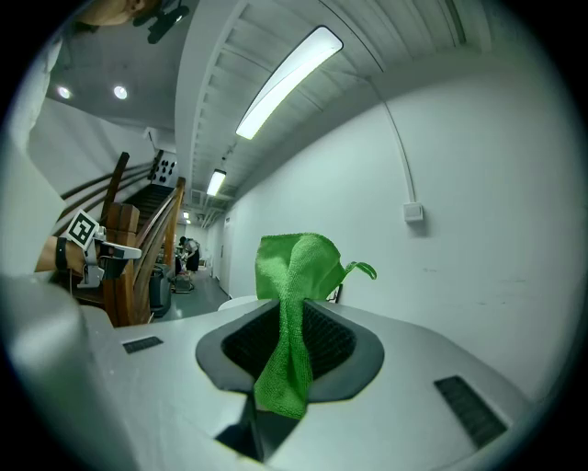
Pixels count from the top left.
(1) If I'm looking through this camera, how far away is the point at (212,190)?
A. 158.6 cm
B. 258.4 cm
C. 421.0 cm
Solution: B
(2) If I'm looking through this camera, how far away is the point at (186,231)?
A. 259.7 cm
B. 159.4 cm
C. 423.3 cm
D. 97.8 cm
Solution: C
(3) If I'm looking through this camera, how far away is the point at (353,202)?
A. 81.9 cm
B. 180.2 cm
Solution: A
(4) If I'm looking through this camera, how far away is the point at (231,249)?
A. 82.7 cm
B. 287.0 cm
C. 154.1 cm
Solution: B
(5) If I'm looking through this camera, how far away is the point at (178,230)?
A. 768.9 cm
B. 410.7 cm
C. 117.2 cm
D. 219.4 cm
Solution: B
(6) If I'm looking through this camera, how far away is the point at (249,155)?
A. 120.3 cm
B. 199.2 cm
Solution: B
